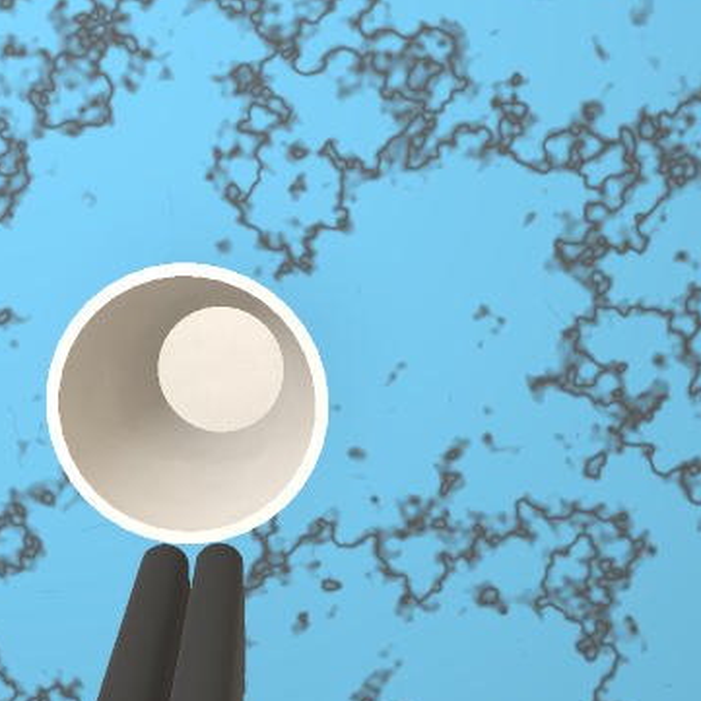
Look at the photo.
### Guess how far the cup at (187, 402) is from the lens.
About 0.262 m.

### What is the depth value of the point at (206, 402)?
About 0.263 m.

### How far is the point at (667, 249) from where the picture was taken?
Roughly 0.269 m from the viewpoint.

